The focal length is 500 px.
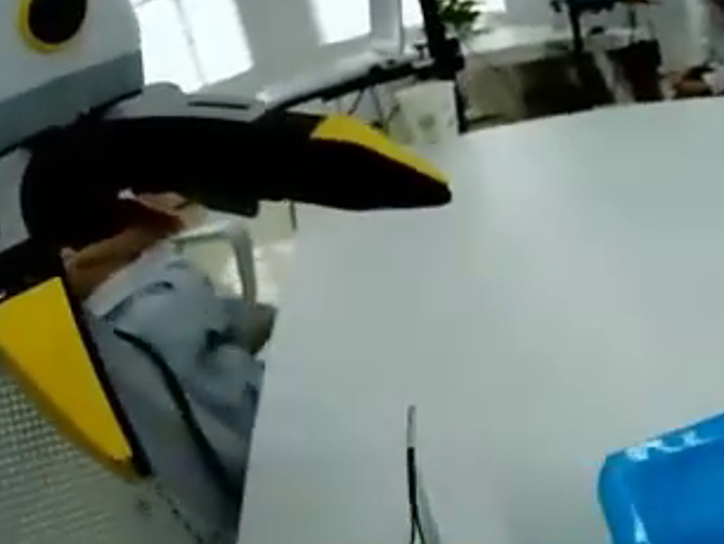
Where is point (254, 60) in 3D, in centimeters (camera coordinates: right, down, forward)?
(-92.3, -175.5, 382.4)

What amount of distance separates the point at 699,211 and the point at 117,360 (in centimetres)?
40.0

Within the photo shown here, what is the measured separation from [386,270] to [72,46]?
268 mm

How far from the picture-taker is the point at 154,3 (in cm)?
356.7

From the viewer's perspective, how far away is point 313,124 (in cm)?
15.6

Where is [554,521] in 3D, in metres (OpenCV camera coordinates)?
(0.069, 0.091, 0.157)

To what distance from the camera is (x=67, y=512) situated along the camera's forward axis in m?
0.152

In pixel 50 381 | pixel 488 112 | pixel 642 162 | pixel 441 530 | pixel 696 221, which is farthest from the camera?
pixel 488 112

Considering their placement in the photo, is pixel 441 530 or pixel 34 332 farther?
pixel 441 530

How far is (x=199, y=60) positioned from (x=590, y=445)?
434.7cm

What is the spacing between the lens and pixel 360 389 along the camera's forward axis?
25.7 centimetres

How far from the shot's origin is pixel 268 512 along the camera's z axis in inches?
7.85

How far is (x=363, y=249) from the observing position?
1.339 feet

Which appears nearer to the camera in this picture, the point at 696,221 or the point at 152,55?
the point at 696,221

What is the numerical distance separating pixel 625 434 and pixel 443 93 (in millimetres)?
488

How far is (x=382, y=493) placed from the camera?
0.193 metres

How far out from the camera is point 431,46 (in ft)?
2.528

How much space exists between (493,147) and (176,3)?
4.100 m

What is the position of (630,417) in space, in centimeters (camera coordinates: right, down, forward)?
(11.5, 6.2, 18.6)

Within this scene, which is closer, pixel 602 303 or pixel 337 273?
pixel 602 303

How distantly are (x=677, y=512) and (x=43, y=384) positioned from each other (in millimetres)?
178

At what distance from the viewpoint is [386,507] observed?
0.613 feet

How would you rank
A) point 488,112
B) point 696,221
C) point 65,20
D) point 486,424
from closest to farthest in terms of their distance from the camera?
point 65,20, point 486,424, point 696,221, point 488,112
